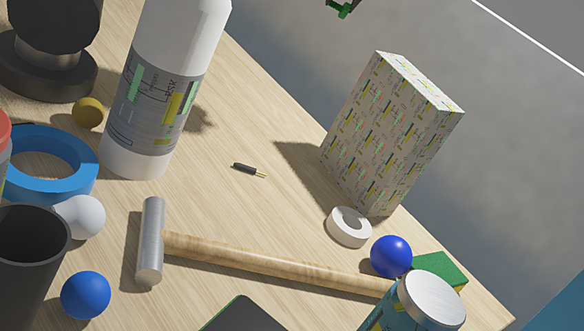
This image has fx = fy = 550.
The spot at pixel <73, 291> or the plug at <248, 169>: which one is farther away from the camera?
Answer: The plug at <248, 169>
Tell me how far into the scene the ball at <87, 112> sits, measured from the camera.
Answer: 68.5 centimetres
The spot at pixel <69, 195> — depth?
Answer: 58.1 centimetres
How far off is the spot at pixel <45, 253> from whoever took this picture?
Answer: 44.7 centimetres
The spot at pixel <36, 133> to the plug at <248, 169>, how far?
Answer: 28.2 centimetres
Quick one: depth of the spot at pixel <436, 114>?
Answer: 73.9 centimetres
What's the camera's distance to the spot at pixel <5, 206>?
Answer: 41.8 centimetres
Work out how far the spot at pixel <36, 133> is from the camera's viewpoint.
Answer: 62.5 centimetres
